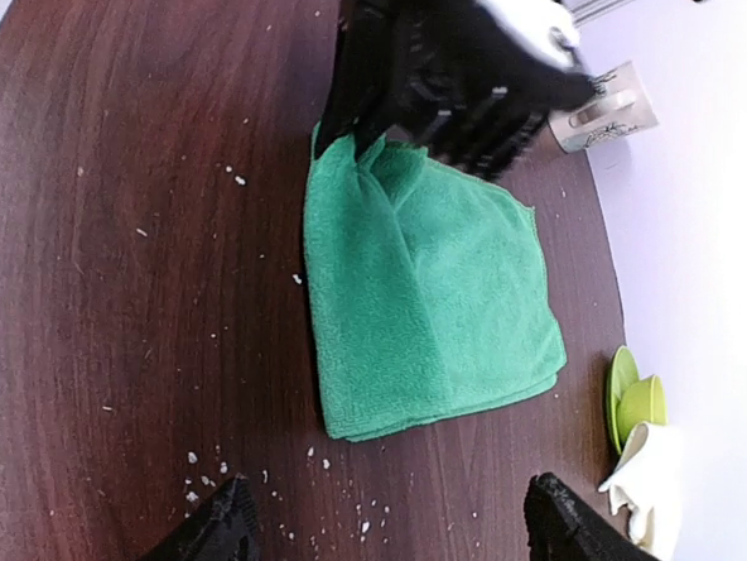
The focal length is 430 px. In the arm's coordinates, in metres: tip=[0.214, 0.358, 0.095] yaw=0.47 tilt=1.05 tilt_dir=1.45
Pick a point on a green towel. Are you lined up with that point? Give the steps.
Green towel: pixel (490, 346)
Spot straight below the gripper: (247, 474)
Offset right in the image ≈ 0.144 m
Offset up in the image ≈ 0.068 m
Image right, in the arm's axes = (cos(yaw), sin(yaw)) = (cos(0.47), sin(0.47)) = (0.892, 0.453)
Image up, in the arm's axes = (-sin(yaw), cos(yaw)) = (-0.453, 0.892)
Move = offset right × image right + offset up × image up = 0.144 × (0.892, 0.453) + 0.068 × (-0.453, 0.892) = (0.098, 0.126) m
Goal = tip + move = (0.214, 0.358) + (0.098, 0.126) = (0.312, 0.484) m
Distance to move = √(0.098² + 0.126²) = 0.160 m
Lined up (within 0.02 m)? 0.160 ≥ 0.02, so no
